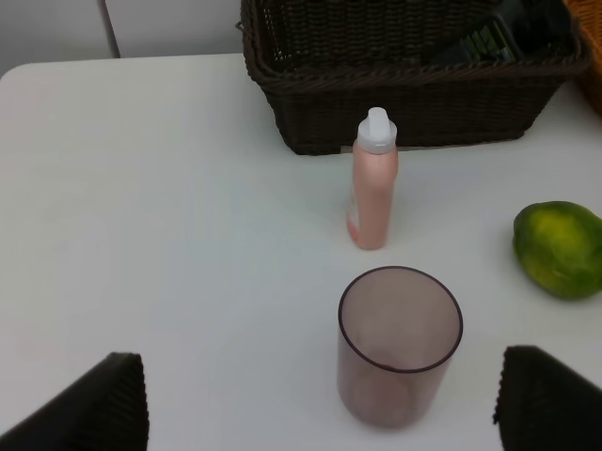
Should a centred tool travel towards or away from the left side of the frame to grab the cup? away from
Which sideways error, right or left from the camera's view, does the pink bottle seen at (374, 149) have when the gripper is the reference? right
If this photo were flipped left to right, would the fruit seen at (557, 243) appear to the right or left of the cup? left
In the camera image, which way does the gripper travel when it goes straight from the fruit seen at (557, 243) over to the pink bottle seen at (374, 149): left or right? left
